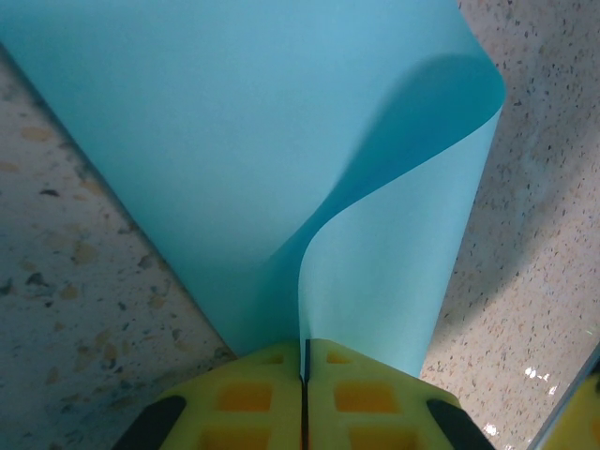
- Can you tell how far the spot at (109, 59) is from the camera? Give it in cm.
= 5.6
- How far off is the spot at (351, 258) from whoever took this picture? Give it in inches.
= 3.8
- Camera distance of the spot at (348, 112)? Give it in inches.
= 3.4
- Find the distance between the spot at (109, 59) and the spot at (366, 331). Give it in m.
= 0.091
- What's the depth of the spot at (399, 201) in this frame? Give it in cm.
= 10.4
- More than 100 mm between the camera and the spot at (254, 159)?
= Nope.
